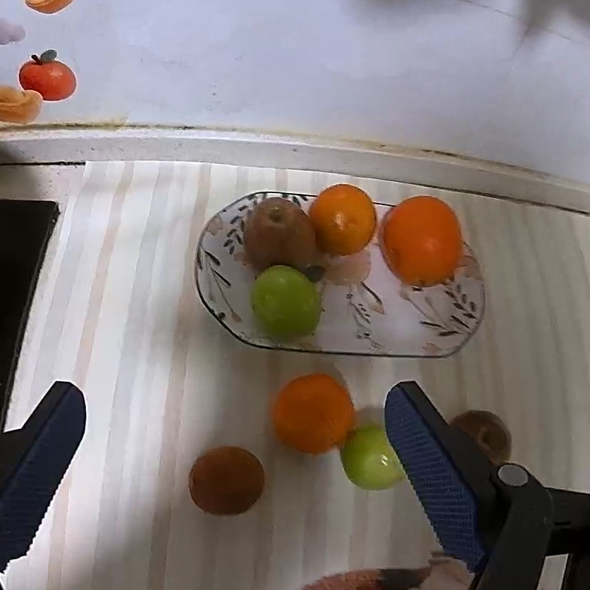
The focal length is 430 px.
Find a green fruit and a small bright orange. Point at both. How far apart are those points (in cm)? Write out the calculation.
Green fruit: pixel (286, 301), depth ≈ 33.5 cm
Small bright orange: pixel (314, 412), depth ≈ 30.2 cm
Difference across the image ≈ 8.2 cm
Depth difference = 33.5 − 30.2 = 3.3 cm
Total distance = √(difference across the image² + depth difference²) = √(8.2² + 3.3²) = 8.8 cm
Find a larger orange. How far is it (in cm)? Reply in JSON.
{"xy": [419, 237], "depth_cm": 34.8}
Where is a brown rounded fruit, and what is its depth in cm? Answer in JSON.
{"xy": [228, 476], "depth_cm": 28.0}
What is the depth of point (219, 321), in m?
0.352
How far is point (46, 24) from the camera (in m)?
0.317
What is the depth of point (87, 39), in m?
0.336
